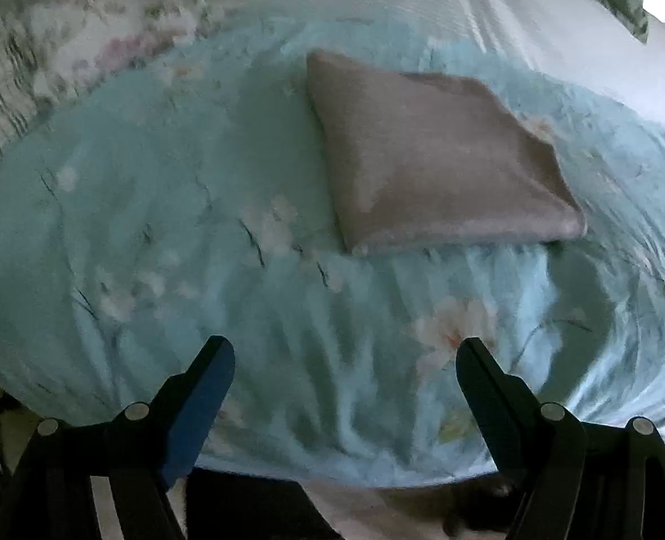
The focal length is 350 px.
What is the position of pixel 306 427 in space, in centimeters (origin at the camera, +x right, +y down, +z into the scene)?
(-1.5, 9.1, 18.5)

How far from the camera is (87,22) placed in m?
0.353

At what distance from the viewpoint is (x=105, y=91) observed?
0.412 metres

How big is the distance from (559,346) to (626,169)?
0.417 m

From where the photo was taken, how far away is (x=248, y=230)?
25.8cm

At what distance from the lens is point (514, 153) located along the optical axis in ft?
1.012

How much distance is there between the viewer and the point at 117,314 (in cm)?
20.2

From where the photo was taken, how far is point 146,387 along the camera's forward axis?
0.582ft

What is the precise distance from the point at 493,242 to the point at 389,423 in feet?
0.536

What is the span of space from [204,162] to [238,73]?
235 millimetres

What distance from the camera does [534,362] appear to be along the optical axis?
0.687ft

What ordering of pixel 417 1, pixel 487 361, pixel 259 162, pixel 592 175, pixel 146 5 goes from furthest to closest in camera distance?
1. pixel 417 1
2. pixel 146 5
3. pixel 592 175
4. pixel 259 162
5. pixel 487 361

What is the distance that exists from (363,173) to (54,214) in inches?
11.50

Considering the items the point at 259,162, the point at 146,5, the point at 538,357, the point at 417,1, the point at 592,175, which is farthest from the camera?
the point at 417,1

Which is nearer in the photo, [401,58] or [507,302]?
[507,302]

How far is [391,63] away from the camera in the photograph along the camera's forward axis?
0.515m

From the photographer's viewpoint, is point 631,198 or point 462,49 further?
point 462,49

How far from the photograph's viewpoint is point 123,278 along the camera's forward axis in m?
0.219

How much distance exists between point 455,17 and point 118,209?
0.747 meters

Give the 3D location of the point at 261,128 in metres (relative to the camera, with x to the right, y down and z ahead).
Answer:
(-0.080, -0.155, 0.357)

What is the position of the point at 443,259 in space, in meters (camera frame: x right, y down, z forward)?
(0.084, -0.008, 0.253)

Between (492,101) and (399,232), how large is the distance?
0.263 m

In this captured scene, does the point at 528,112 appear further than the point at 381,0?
No
